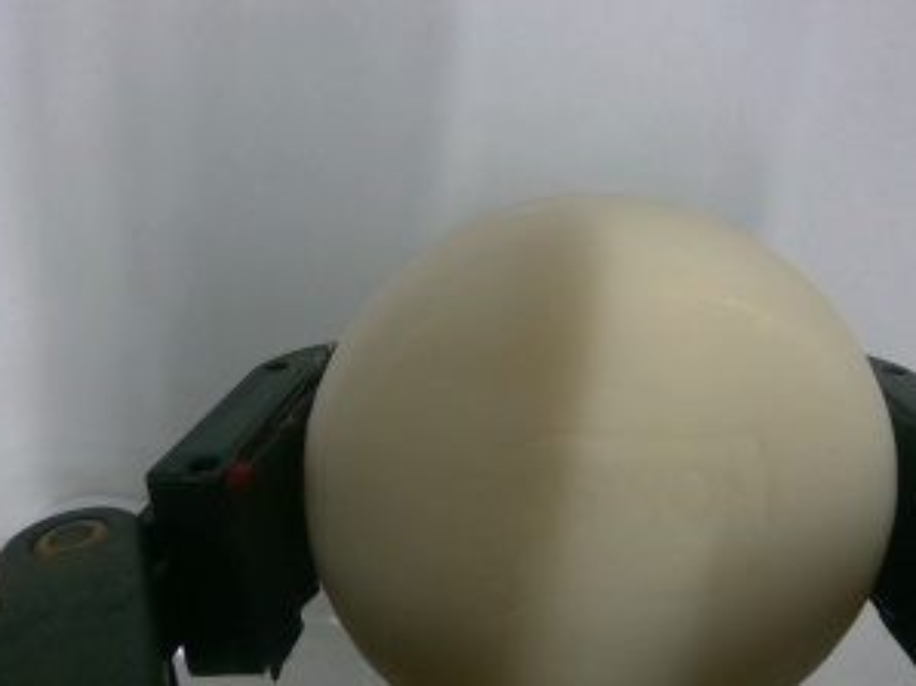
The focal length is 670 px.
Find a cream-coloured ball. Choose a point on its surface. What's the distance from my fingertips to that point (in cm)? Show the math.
Where the fingertips would meet: pixel (570, 413), depth ≈ 11.4 cm
Cream-coloured ball: pixel (600, 447), depth ≈ 6.9 cm
Ahead = object depth - fingertip depth = 6.9 - 11.4 = -4.5 cm
Right of the fingertips ≈ -0.1 cm
Down from the fingertips ≈ 0.1 cm
Straight-line distance = √(ahead² + right² + down²) = √((-4.5)² + (-0.1)² + 0.1²) = 4.5 cm
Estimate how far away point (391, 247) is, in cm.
13.2
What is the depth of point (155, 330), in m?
0.138
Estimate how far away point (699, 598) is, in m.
0.072
